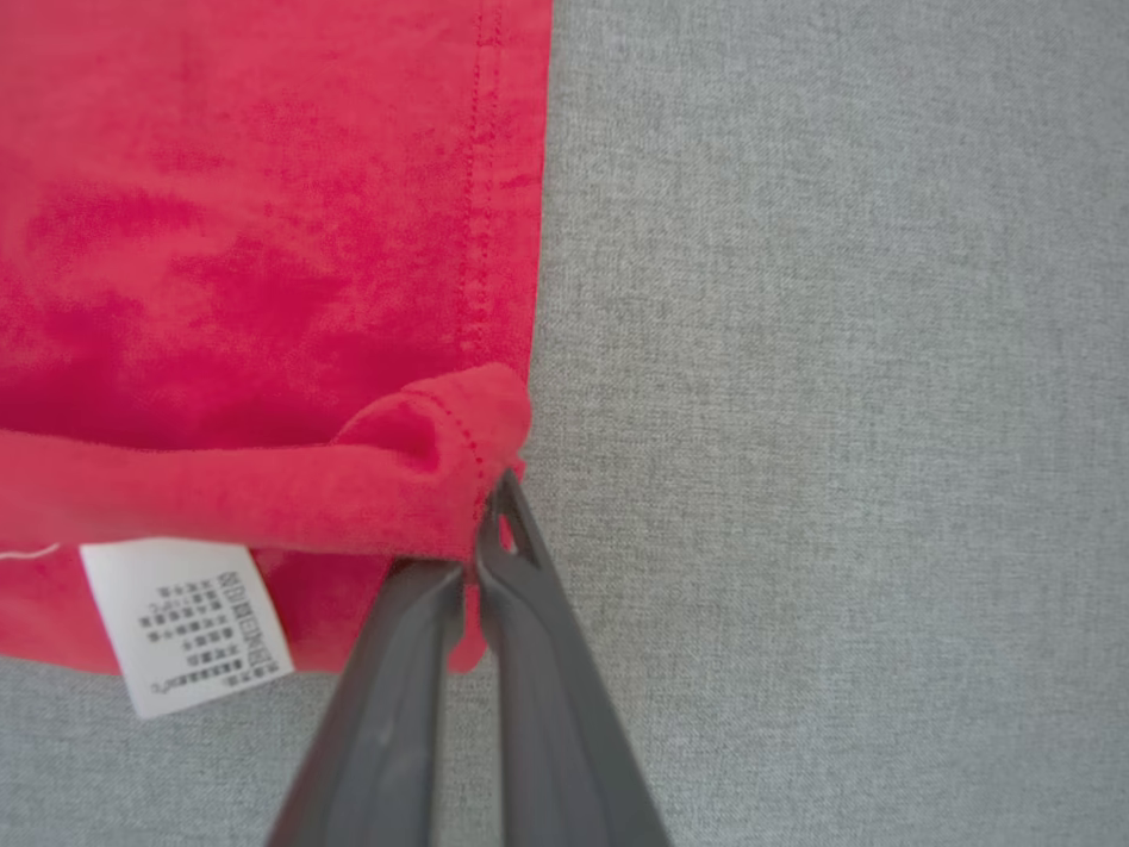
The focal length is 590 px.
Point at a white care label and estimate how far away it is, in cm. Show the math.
Pixel: (187, 621)
Edge pixels: (162, 541), (217, 698)
Size in pixels = √((217 - 162)² + (698 - 541)²) = 166 px
Actual size ≈ 2.7 cm
Depth = focal length × actual size / size in pixels = 590 × 2.7 / 166 = 9.6 cm
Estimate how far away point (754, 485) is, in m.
0.141
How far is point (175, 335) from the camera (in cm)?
12.4
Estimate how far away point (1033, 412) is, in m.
0.152
